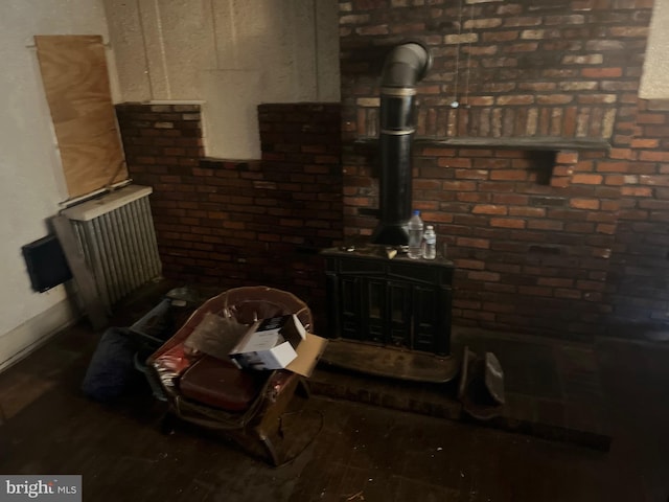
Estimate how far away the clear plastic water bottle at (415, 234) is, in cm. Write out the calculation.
Edge pixels: (416, 209), (415, 258)
Real size ≈ 28.8 cm
Size in the image = √((416 - 415)² + (258 - 209)²) = 49 px
Focal length ≈ 530 px
Distance = focal length · real size / size in the image = 530 · 28.8 / 49 = 311.5 cm
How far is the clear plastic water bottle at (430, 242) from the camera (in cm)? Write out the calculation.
Edge pixels: (429, 224), (429, 259)
Real size ≈ 19.9 cm
Size in the image = 259 - 224 = 35 px
Distance = focal length · real size / size in the image = 530 · 19.9 / 35 = 301.3 cm
